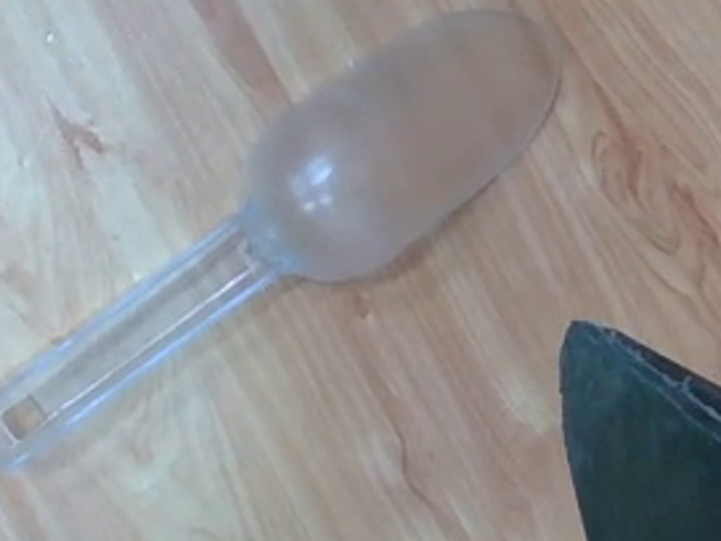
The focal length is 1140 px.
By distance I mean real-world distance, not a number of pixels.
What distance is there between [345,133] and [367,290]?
0.185 ft

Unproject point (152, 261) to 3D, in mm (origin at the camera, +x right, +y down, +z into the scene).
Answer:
(-72, -3, 387)

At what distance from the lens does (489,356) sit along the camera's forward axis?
0.39 m

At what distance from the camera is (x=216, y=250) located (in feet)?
1.27

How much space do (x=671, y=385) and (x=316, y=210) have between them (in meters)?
0.24

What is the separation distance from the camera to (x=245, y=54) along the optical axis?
38.7cm

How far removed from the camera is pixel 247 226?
0.37 meters

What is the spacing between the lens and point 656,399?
0.399 ft

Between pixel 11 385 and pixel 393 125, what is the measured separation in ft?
0.52

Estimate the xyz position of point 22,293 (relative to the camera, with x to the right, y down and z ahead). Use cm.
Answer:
(-11.7, 0.8, 38.4)

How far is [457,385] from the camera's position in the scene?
1.290 feet

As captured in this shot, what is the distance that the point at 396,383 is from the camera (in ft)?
1.29

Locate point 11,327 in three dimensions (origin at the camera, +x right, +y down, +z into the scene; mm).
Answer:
(-121, 20, 384)

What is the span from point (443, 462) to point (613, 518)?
10.23 inches

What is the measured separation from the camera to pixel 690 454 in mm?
113

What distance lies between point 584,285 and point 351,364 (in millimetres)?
83

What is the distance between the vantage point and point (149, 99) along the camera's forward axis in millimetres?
385

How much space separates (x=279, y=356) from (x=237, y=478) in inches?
1.73
